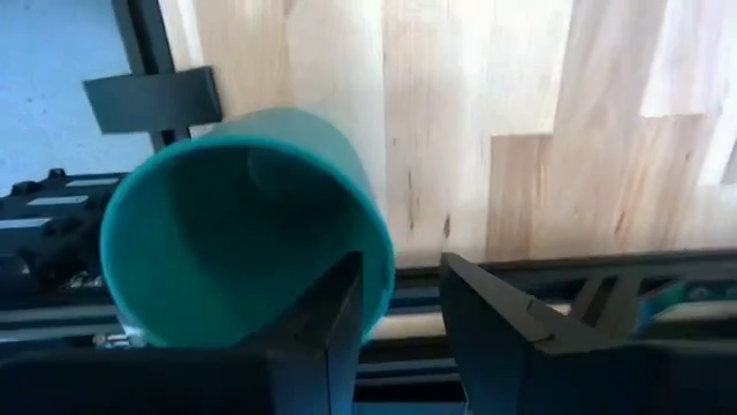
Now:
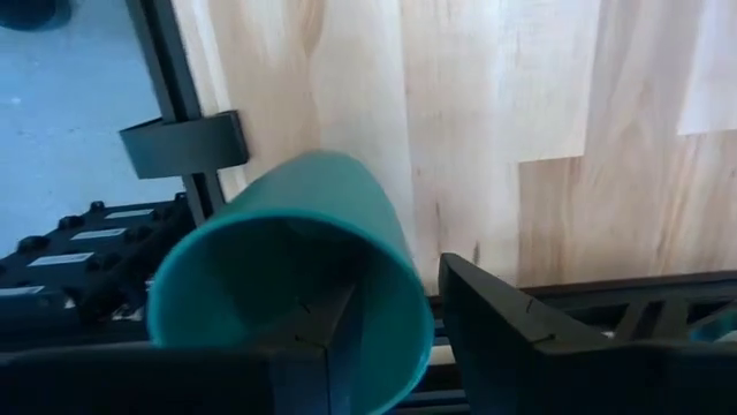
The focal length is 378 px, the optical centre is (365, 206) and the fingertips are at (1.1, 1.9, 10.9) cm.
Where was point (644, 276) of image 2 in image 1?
[602, 254]
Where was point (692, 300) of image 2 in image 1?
[643, 276]
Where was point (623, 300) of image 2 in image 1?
[581, 275]
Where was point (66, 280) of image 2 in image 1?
[20, 245]
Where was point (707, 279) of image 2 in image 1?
[658, 258]
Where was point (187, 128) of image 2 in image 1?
[157, 81]
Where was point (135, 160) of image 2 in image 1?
[99, 114]
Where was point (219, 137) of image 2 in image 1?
[191, 93]
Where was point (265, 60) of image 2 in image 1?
[242, 19]
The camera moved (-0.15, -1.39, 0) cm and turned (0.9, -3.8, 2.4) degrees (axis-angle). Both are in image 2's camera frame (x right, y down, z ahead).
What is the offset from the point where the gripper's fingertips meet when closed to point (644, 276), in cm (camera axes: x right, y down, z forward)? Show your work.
In image 1: (602, 254)
Lens distortion: small
Without the rotation = (602, 254) rotated by (-0.9, 3.8, -2.4) degrees = (641, 251)
Disparity in y = 251 - 276 = -25 px
Pixels from centre = 251 - 206 = 45 px
Depth = (focal length * move down - pixels from centre * move ahead) / disparity = (378 * (-1.39) - 45 * 0) / (-25) = (-525.42 - 0) / (-25) = -525.42 / (-25) = 21.0 cm
Right of the camera ~ 15.8 cm
Down from the camera ~ 3.9 cm
From the fingertips = (right, down, depth) - fingertips = (15.8, 3.9, 21.0) - (1.1, 1.9, 10.9) = (14.7, 2.0, 10.1) cm
Between the fingers? no
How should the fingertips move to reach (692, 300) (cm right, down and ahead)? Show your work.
In image 1: (643, 276)
Lens distortion: small
Without the rotation = (643, 276) rotated by (-0.9, 3.8, -2.4) degrees = (688, 273)
Disparity in y = 273 - 300 = -27 px
Pixels from centre = 273 - 206 = 67 px
Depth = (focal length * move down - pixels from centre * move ahead) / disparity = (378 * (-1.39) - 67 * 0) / (-27) = (-525.42 - 0) / (-27) = -525.42 / (-27) = 19.5 cm
Right of the camera ~ 17.2 cm
Down from the camera ~ 4.9 cm
From the fingertips = (right, down, depth) - fingertips = (17.2, 4.9, 19.5) - (1.1, 1.9, 10.9) = (16.1, 3.0, 8.6) cm
Between the fingers? no
